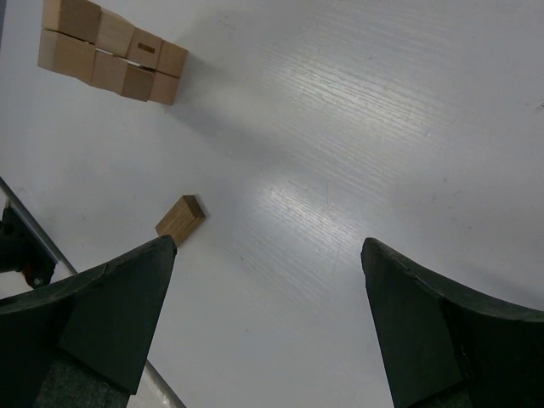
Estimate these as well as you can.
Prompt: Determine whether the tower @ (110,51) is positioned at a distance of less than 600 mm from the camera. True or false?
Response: true

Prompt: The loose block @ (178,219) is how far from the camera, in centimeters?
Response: 34.0

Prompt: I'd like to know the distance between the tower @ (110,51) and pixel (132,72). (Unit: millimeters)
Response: 25

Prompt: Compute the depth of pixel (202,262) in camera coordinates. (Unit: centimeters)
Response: 34.3

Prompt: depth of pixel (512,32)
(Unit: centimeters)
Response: 19.4

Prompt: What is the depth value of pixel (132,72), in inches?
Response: 12.2

